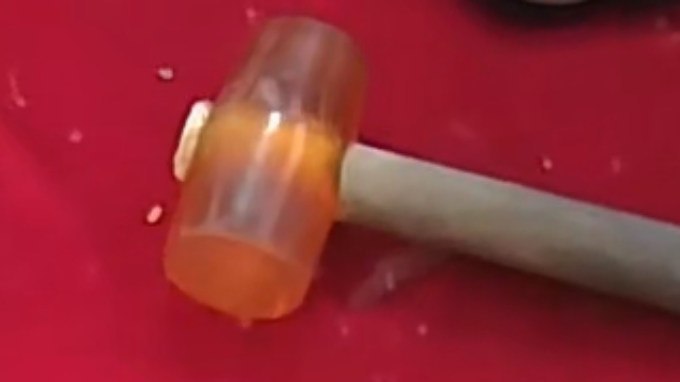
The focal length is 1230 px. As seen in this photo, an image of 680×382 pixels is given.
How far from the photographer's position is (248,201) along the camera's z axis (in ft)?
1.388

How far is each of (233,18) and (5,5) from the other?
100 mm

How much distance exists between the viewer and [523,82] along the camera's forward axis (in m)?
0.523

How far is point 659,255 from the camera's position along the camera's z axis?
433 millimetres

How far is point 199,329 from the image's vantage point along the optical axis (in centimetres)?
43.7

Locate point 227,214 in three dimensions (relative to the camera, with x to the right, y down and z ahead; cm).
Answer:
(-3.9, 0.8, 42.0)

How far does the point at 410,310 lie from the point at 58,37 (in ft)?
0.640

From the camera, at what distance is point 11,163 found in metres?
0.475

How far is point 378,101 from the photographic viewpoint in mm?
509

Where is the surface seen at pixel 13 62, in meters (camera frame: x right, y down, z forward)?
(-0.138, -0.054, 0.509)

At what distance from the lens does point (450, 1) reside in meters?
0.538

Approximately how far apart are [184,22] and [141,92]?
4.4 centimetres

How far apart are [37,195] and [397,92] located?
154 mm

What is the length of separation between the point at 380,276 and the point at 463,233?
0.038 metres

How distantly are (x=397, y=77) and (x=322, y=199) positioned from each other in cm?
10.4

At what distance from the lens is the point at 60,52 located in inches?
20.30

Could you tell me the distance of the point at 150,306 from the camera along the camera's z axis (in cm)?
44.1

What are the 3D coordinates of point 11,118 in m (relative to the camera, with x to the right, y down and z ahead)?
(-0.133, -0.030, 0.489)
